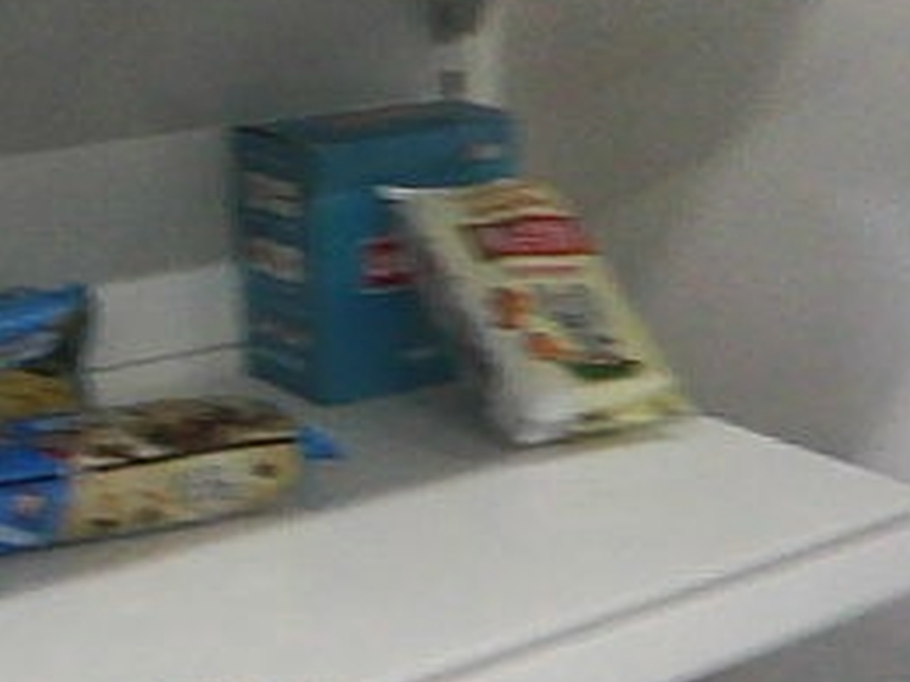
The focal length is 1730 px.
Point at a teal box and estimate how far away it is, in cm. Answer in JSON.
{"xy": [341, 330], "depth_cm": 92.8}
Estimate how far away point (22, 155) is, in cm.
90.6
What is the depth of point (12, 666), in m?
0.628
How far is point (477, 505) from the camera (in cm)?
77.4
